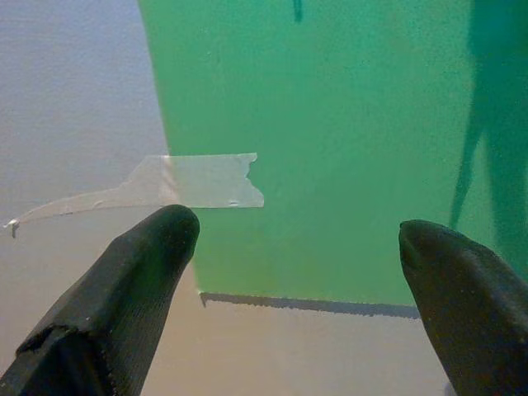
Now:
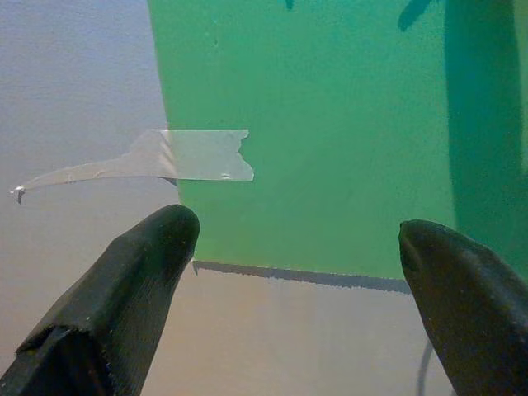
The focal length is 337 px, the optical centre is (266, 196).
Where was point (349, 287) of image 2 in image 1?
[374, 318]
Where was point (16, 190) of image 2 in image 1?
[9, 224]
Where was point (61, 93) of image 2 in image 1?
[54, 122]
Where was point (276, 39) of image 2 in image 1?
[283, 52]
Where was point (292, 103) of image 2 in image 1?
[303, 121]
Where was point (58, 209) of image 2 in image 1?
[55, 244]
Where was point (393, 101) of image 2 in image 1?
[415, 114]
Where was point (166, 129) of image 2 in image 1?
[167, 156]
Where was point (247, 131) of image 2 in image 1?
[255, 155]
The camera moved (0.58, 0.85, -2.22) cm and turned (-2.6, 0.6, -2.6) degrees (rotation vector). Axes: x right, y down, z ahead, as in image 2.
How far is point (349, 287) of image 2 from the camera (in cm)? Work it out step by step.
Same point in image 1: (374, 318)
Lens distortion: small
Corrected for the turn = (374, 318) rotated by (2.6, -0.6, 2.6) degrees = (363, 305)
Shift in y = 305 − 287 = 18 px
Pixels from centre = 305 − 196 = 109 px
Depth = (focal length × move down − pixels from centre × move ahead) / shift = (337 × 0.85 − 109 × (-2.22)) / 18 = (286.45 − (-241.98)) / 18 = 528.43 / 18 = 29.4 cm
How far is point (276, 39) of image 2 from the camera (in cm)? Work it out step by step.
Same point in image 1: (283, 52)
Lens distortion: small
Corrected for the turn = (283, 52) rotated by (2.6, -0.6, 2.6) degrees = (287, 35)
Shift in x = 287 − 276 = 11 px
Pixels from centre = 287 − 266 = 21 px
Depth = (focal length × move right − pixels from centre × move ahead) / shift = (337 × 0.58 − 21 × (-2.22)) / 11 = (195.46 − (-46.62)) / 11 = 242.08 / 11 = 22.0 cm
